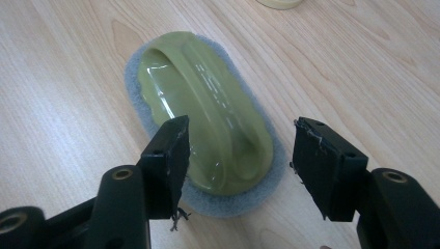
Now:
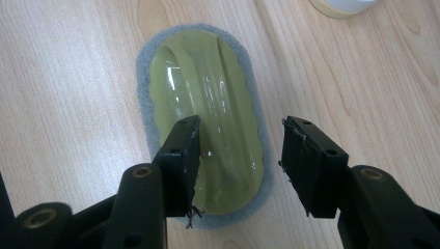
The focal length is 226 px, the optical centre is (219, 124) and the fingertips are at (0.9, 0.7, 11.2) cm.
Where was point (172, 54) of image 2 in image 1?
[158, 52]
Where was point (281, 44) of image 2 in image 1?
[248, 38]
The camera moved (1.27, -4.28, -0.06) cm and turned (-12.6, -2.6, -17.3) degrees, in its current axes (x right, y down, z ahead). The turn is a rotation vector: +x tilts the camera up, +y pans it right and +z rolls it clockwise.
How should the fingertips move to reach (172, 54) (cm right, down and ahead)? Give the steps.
Match in image 1: (158, 52)
Lens distortion: small
Corrected for the turn = (158, 52) rotated by (12.6, 2.6, 17.3) degrees = (197, -22)
Disparity in y = -22 − 54 = -76 px
Pixels from centre = -22 − 124 = -146 px
Depth = (focal length × move down − pixels from centre × move ahead) / disparity = (226 × (-4.28) − (-146) × (-0.06)) / (-76) = (-967.28 − 8.76) / (-76) = -976.04 / (-76) = 12.8 cm
Right of the camera = (x − centre x) × depth / focal length = (172 − 219) × 12.8 / 226 = -2.7 cm
Down from the camera = (y − centre y) × depth / focal length = (54 − 124) × 12.8 / 226 = -4.0 cm
From the fingertips = (right, down, depth) − fingertips = (-2.7, -4.0, 12.8) − (0.9, 0.7, 11.2) = (-3.6, -4.7, 1.6) cm
Is that point where the fingertips would close? no
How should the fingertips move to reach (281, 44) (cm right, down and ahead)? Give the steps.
Match in image 1: (248, 38)
Lens distortion: small
Corrected for the turn = (248, 38) rotated by (12.6, 2.6, 17.3) degrees = (298, -9)
Disparity in y = -9 − 44 = -53 px
Pixels from centre = -9 − 124 = -133 px
Depth = (focal length × move down − pixels from centre × move ahead) / disparity = (226 × (-4.28) − (-133) × (-0.06)) / (-53) = (-967.28 − 7.98) / (-53) = -975.26 / (-53) = 18.4 cm
Right of the camera = (x − centre x) × depth / focal length = (281 − 219) × 18.4 / 226 = 5.0 cm
Down from the camera = (y − centre y) × depth / focal length = (44 − 124) × 18.4 / 226 = -6.5 cm
From the fingertips = (right, down, depth) − fingertips = (5.0, -6.5, 18.4) − (0.9, 0.7, 11.2) = (4.1, -7.2, 7.2) cm
Is that point where the fingertips would close? no
